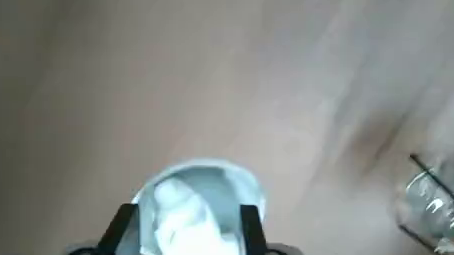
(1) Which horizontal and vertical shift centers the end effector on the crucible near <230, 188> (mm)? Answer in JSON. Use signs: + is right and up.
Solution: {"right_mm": 16, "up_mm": 13}
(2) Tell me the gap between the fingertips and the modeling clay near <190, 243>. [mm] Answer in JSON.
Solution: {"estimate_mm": 18}
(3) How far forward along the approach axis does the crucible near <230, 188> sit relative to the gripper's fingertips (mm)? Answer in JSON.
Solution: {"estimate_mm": 7}
